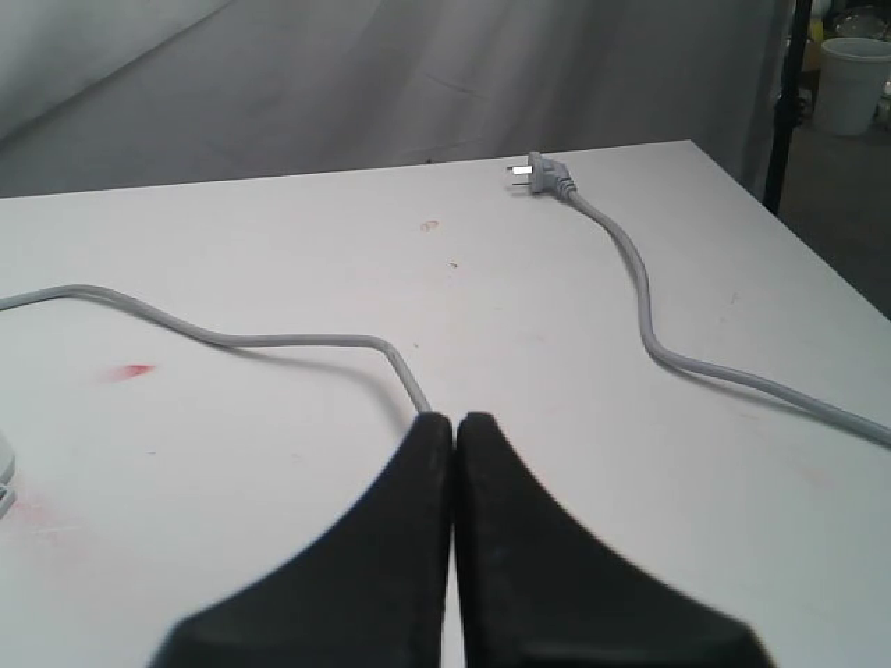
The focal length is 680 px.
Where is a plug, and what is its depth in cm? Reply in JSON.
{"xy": [549, 174], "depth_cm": 59.7}
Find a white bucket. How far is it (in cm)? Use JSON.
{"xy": [855, 61], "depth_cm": 242.5}
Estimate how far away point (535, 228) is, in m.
0.558
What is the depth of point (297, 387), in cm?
41.0
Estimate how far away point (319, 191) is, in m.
0.634
